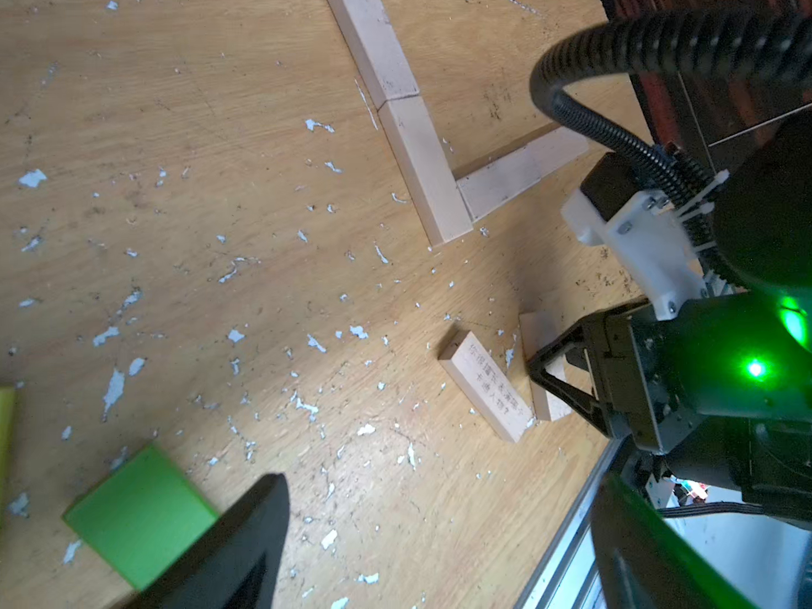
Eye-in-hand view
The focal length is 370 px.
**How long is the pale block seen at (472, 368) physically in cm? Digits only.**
7.8

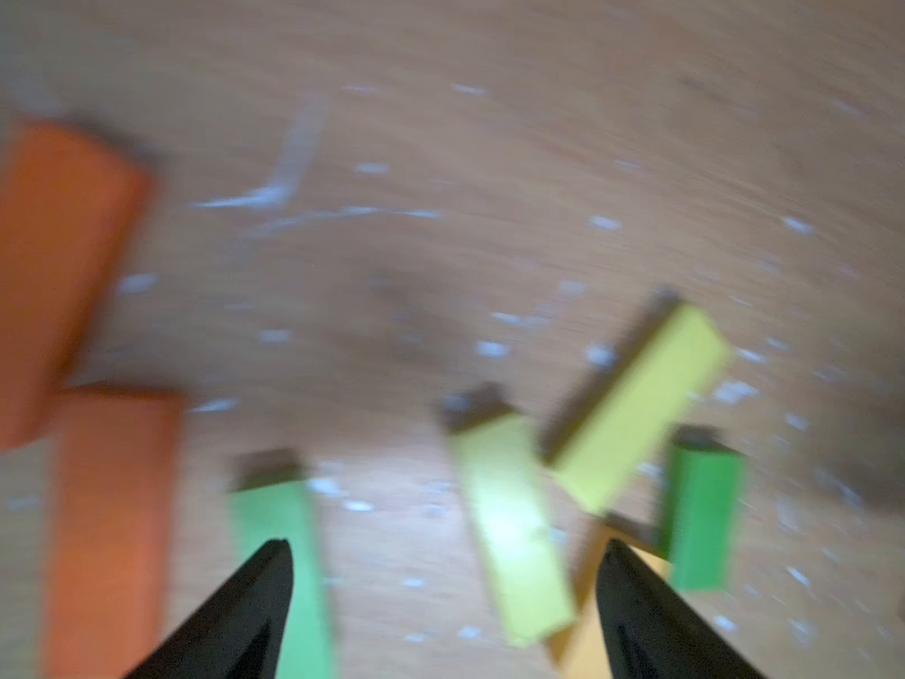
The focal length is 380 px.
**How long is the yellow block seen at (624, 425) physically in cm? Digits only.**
8.9

